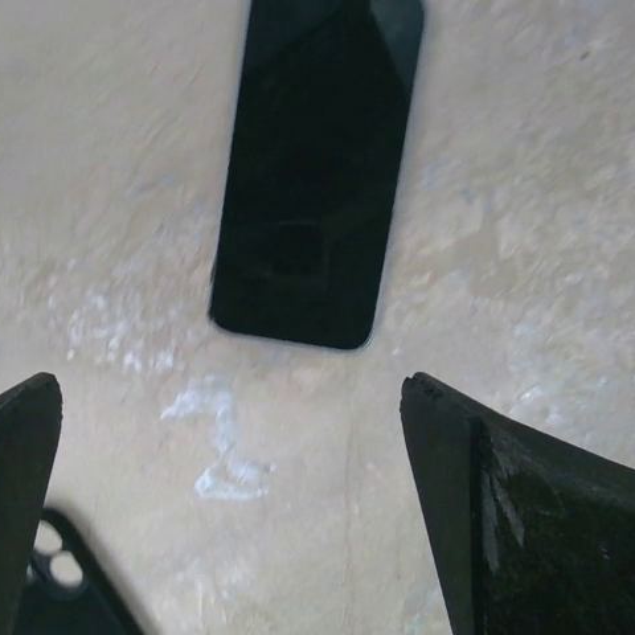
In order to align with the black phone at 330,60, should the arm translate left or right?
=> right
Compute the distance along the gripper's forward axis from the finger tips to the black phone at 330,60. (in inches) Leave out the unit.
=> 5.9
